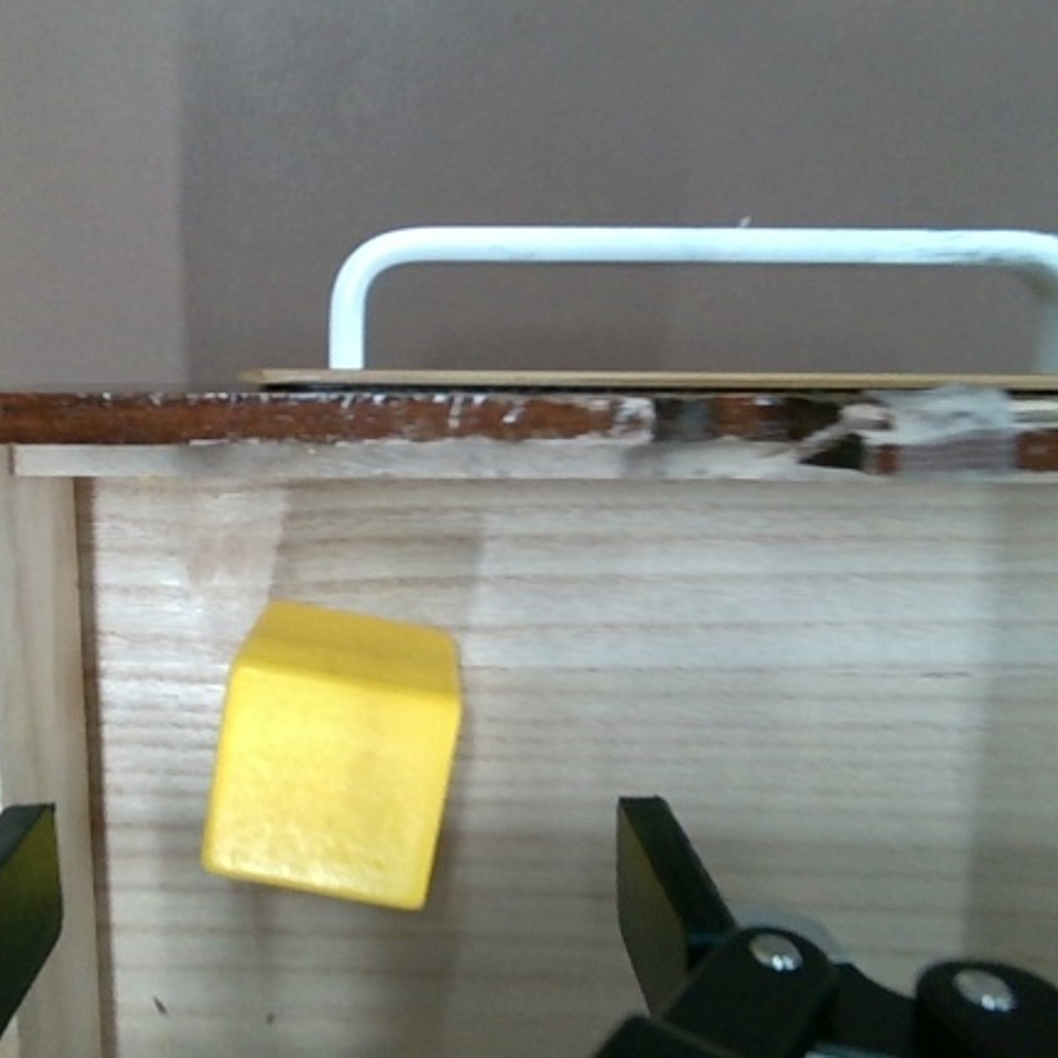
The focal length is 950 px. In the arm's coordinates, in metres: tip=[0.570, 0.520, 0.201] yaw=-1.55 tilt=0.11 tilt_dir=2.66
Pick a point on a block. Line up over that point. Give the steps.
Block: pixel (335, 752)
Spot straight below the gripper: (356, 721)
Gap right in the picture: about -0.004 m
Gap up in the picture: about -0.007 m
Picture right, in the arm's axes = (cos(yaw), sin(yaw)) = (cos(-1.55), sin(-1.55)) = (0.021, -1.000)
Picture up, in the arm's axes = (-sin(yaw), cos(yaw)) = (1.000, 0.021)
Move = gap right * picture right + gap up * picture up = -0.004 * (0.021, -1.000) + (-0.007) * (1.000, 0.021) = (-0.007, 0.004) m
New position = tip + move = (0.570, 0.520) + (-0.007, 0.004) = (0.563, 0.524) m
Length of the move = sqrt((-0.007)^2 + 0.004^2) = 0.008 m
Lined up before the move (within 0.02 m)? 0.008 < 0.02, so yes
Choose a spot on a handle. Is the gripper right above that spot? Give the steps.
Handle: pixel (715, 249)
Spot straight below the gripper: (356, 721)
Gap right in the picture: about 0.074 m
Gap up in the picture: about 0.095 m
Picture right, in the arm's axes = (cos(yaw), sin(yaw)) = (cos(-1.55), sin(-1.55)) = (0.021, -1.000)
Picture up, in the arm's axes = (-sin(yaw), cos(yaw)) = (1.000, 0.021)
Move = gap right * picture right + gap up * picture up = 0.074 * (0.021, -1.000) + 0.095 * (1.000, 0.021) = (0.097, -0.072) m
New position = tip + move = (0.570, 0.520) + (0.097, -0.072) = (0.667, 0.448) m
Length of the move = sqrt(0.097^2 + (-0.072)^2) = 0.121 m
Lined up (within 0.02 m)? 0.121 >= 0.02, so no
